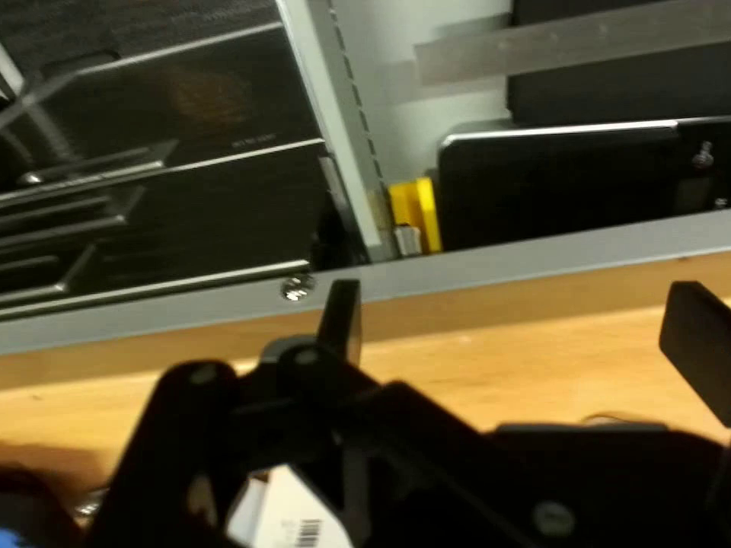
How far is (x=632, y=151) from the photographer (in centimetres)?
34.6

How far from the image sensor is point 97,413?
374 mm

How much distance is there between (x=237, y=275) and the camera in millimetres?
389

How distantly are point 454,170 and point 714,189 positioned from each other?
6.85 inches

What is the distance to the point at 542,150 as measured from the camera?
1.158 feet

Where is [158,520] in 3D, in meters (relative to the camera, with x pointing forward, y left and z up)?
(0.076, 0.027, -0.033)

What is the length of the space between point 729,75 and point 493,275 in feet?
0.58

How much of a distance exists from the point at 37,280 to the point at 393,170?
29.0cm

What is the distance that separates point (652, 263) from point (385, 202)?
0.560ft

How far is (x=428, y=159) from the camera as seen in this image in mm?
376

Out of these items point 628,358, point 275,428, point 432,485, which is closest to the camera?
point 432,485

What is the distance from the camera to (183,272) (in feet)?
1.34

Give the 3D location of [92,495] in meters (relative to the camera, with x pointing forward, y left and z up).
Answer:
(0.449, 0.208, -0.170)

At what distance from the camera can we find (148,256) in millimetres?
437

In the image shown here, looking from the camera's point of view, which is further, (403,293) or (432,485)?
(403,293)

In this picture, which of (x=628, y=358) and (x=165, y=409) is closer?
(x=165, y=409)

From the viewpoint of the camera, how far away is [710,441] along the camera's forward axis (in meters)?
0.09

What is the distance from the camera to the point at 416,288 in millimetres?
333

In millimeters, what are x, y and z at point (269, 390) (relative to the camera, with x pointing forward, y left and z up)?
(114, 19, -23)

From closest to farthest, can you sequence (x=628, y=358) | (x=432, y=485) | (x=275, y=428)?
(x=432, y=485)
(x=275, y=428)
(x=628, y=358)

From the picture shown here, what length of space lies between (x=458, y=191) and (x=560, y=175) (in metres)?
0.07

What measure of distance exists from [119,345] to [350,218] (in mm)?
167

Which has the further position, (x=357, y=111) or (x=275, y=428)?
(x=357, y=111)
